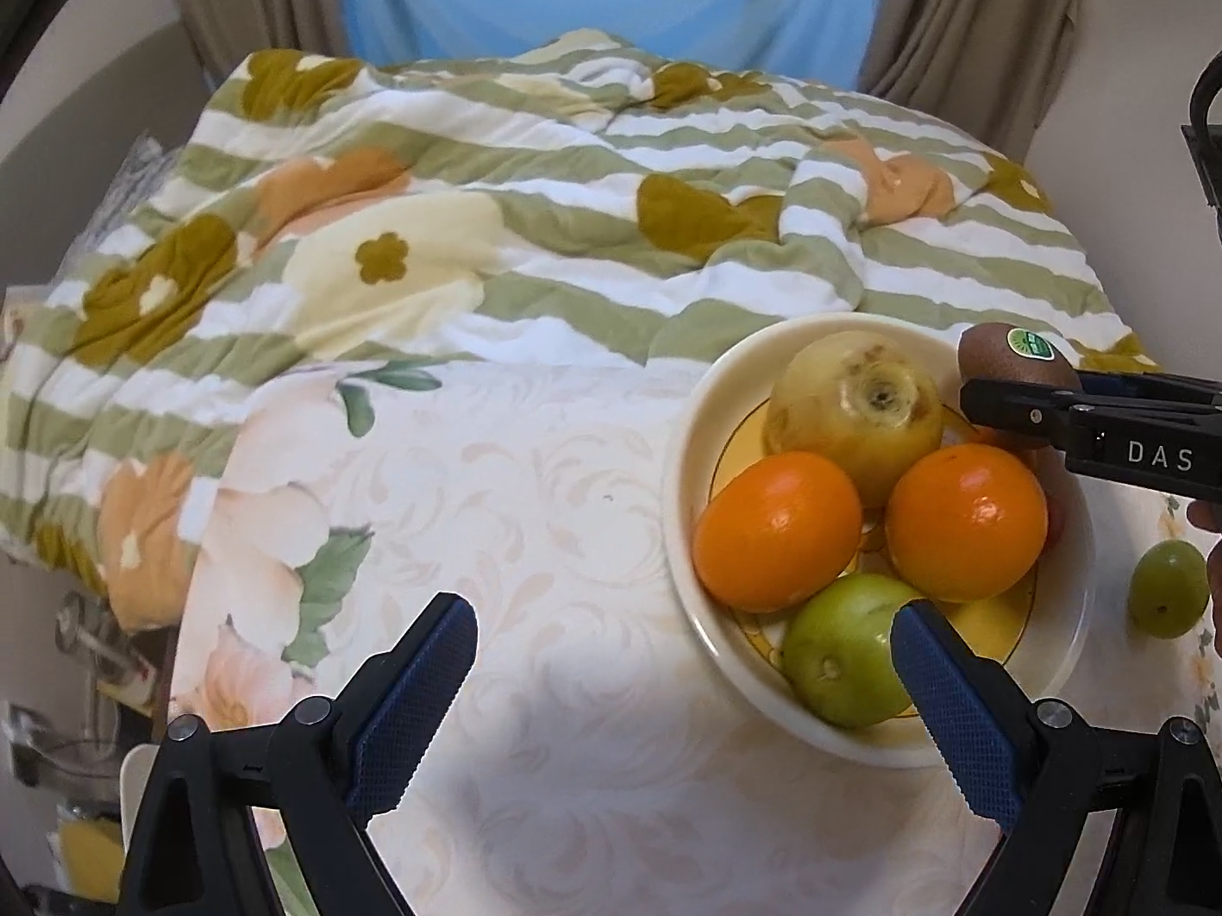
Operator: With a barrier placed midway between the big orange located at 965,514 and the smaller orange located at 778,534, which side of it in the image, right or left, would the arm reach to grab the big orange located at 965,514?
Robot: right
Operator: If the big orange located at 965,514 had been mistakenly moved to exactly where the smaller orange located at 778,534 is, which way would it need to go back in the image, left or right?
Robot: right
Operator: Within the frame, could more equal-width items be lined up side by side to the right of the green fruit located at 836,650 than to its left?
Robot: no
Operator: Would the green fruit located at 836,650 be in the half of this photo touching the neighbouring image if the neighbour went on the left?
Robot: no
